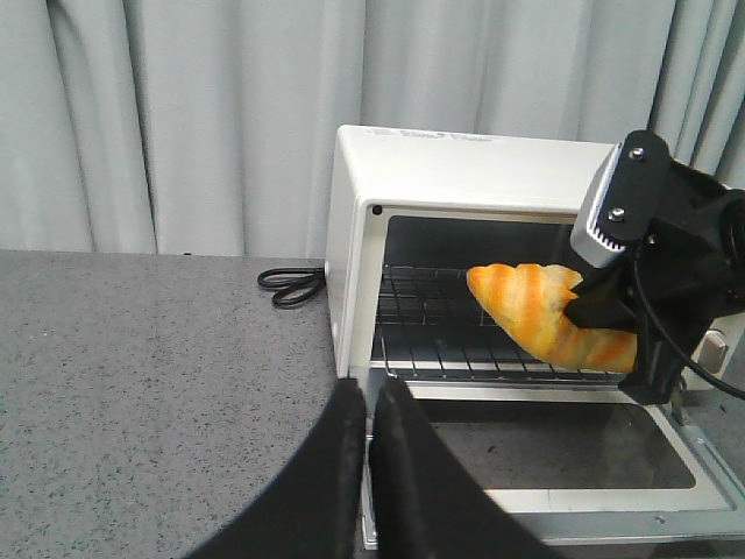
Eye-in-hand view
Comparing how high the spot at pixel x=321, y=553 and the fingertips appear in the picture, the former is lower.
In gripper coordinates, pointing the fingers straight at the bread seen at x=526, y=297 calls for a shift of 112 millimeters to the right and 97 millimeters down.
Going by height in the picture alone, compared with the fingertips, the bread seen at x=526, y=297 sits higher.
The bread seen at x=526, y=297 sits 307 millimeters from the gripper's fingertips.
